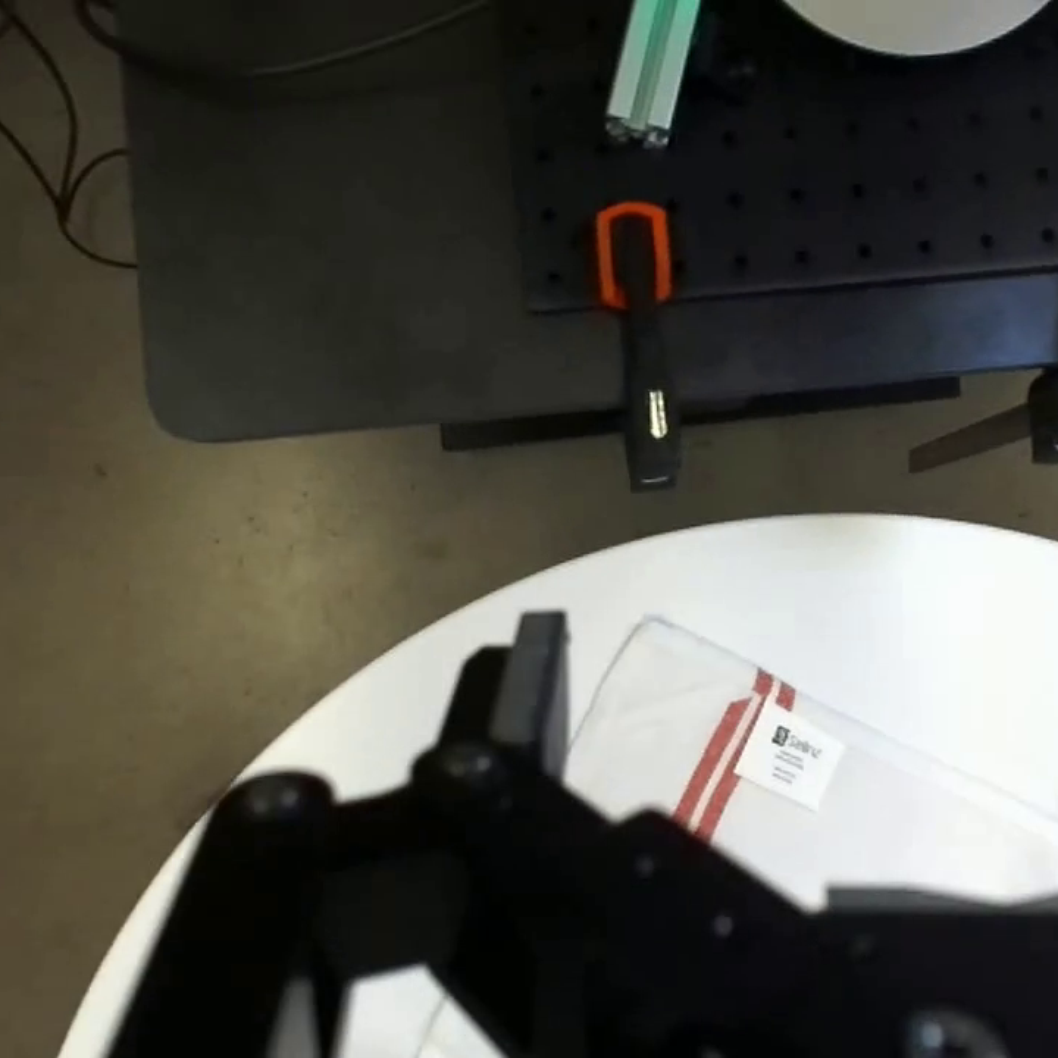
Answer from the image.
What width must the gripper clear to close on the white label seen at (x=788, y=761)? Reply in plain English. The width across the white label seen at (x=788, y=761) works out to 5.2 cm.
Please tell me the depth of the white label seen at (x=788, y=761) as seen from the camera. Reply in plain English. The camera is separated from the white label seen at (x=788, y=761) by 60.4 cm.
